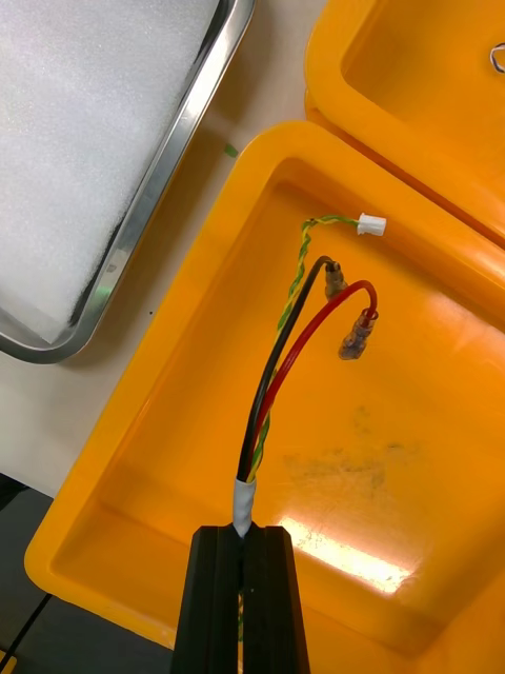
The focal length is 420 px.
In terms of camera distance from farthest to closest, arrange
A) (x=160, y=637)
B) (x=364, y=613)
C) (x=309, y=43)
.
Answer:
1. (x=364, y=613)
2. (x=160, y=637)
3. (x=309, y=43)

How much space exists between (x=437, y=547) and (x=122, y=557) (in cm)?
23.4

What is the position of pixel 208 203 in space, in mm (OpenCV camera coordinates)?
(-21, -80, 250)

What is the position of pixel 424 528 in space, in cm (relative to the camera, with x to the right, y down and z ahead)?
(13.6, 14.4, 31.0)

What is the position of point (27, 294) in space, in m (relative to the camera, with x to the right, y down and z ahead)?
(-0.136, -0.027, 0.261)

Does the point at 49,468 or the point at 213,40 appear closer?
the point at 213,40

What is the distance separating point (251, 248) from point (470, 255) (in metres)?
0.120

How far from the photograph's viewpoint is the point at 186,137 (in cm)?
21.1

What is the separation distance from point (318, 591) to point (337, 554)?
0.130ft

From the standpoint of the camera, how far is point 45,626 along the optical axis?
1.362 metres

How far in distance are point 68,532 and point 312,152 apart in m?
0.246

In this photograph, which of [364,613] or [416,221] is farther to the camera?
[364,613]

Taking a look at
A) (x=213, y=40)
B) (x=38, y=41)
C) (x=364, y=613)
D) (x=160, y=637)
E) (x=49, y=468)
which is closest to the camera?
(x=213, y=40)

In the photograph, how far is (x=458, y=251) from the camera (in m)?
0.189

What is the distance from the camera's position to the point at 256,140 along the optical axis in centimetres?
17.7

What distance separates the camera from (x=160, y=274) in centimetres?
26.4

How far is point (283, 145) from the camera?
6.99 inches

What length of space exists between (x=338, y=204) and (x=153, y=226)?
11.1 cm

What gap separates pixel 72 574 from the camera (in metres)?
0.256

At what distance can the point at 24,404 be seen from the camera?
295mm

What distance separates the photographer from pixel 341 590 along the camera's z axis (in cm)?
32.9

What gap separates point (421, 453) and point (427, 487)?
0.029 m

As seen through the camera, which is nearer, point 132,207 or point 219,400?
point 132,207
